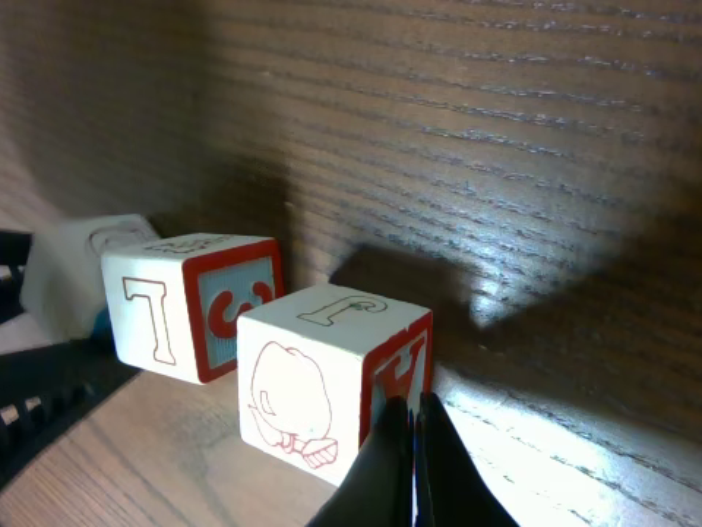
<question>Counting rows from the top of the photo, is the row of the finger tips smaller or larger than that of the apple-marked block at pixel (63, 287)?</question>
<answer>Larger.</answer>
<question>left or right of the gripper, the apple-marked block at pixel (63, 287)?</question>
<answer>Left.</answer>
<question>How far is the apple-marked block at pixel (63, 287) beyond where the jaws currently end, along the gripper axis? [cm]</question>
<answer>3.7 centimeters.</answer>
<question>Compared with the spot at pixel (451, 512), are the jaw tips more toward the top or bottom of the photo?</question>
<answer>Top.</answer>
